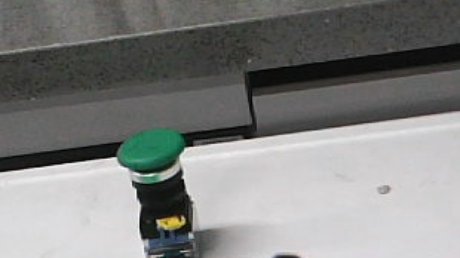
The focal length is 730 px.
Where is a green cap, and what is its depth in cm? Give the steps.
Position in the image: (153, 149)
Endpoints: (117, 151), (181, 151)
Size in the image = 181 - 117 = 64 px
Real size ~ 3.6 cm
Distance = focal length * real size / size in the image = 730 * 3.6 / 64 = 41.1 cm
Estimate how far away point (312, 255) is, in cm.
42.6
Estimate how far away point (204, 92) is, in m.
0.551
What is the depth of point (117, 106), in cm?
55.5
